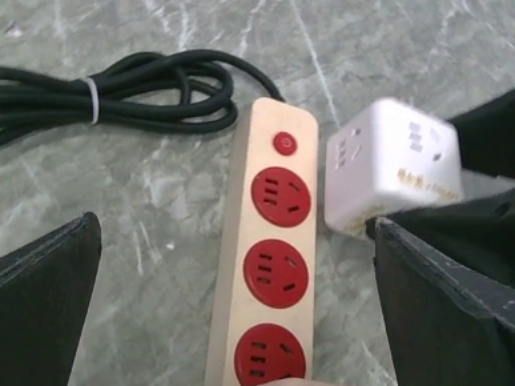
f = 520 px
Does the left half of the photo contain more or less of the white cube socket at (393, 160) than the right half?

less

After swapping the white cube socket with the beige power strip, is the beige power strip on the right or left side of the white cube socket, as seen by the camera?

right

